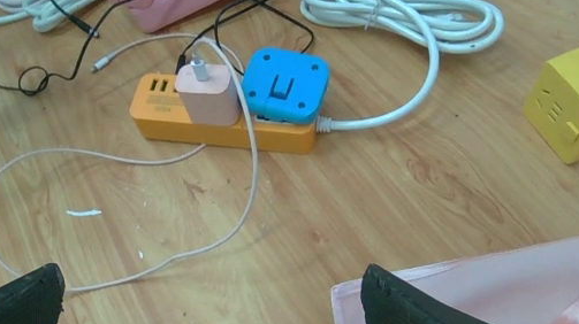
> If a zoomed-in crop is centered on the blue plug and I want it on the orange socket strip instead, which way do I slide the crop, right or left?
Left
> In a right-to-left scan of the image, is the orange socket strip met after or before the midpoint?
After
> If a right-to-left scan line sweeps across the photo, does it pass the gripper before or after the blue plug?
After
